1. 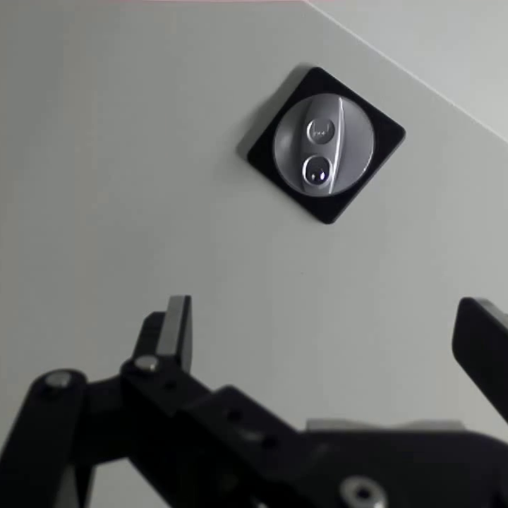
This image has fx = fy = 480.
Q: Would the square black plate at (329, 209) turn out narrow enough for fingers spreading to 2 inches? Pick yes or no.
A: no
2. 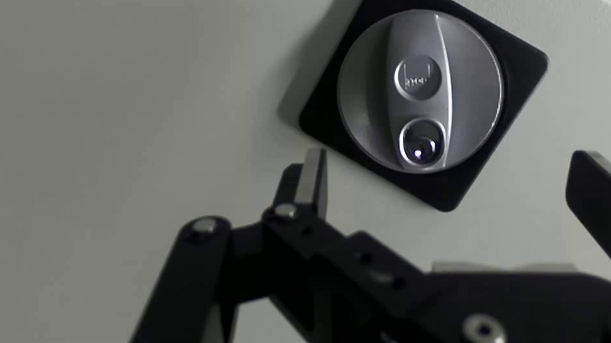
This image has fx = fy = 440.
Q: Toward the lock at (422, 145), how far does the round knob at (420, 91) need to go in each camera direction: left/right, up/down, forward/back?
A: 0.0 inches right, 1.0 inches down, 0.0 inches back
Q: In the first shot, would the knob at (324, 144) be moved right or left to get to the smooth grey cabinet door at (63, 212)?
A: left
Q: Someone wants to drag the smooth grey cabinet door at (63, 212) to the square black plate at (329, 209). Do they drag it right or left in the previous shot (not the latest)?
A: right
